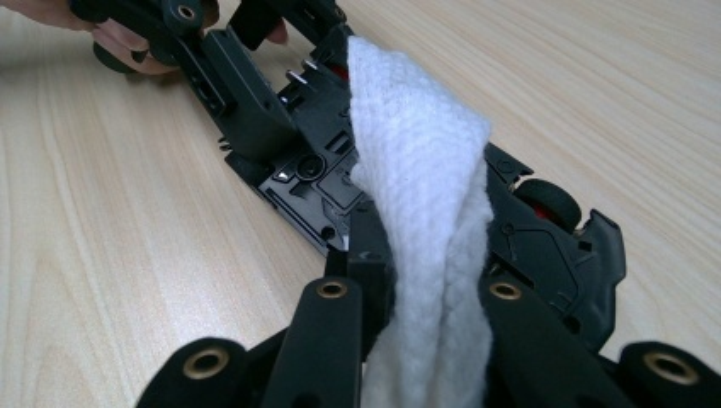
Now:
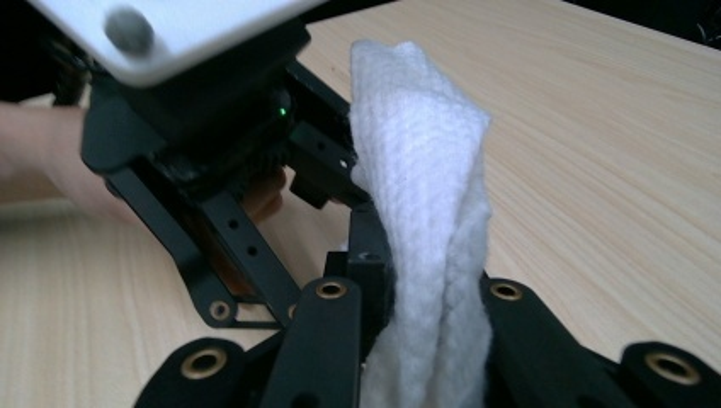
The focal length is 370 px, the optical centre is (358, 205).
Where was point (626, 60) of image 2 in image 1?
out of view
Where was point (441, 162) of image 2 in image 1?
moved
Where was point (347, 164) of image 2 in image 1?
moved
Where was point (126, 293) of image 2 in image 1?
[46, 132]
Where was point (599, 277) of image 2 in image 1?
[514, 103]
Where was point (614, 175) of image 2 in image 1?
[543, 26]
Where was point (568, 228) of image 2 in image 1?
[492, 67]
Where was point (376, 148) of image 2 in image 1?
moved
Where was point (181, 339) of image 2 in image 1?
[102, 164]
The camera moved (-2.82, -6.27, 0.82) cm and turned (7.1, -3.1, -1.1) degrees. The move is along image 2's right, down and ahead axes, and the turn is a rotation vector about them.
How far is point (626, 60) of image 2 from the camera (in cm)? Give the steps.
In image 1: out of view, so can't triangulate
Depth by eye: about 32.6 cm
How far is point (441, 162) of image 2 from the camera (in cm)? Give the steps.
In image 1: it moved, so can't triangulate
Depth by eye: about 8.2 cm
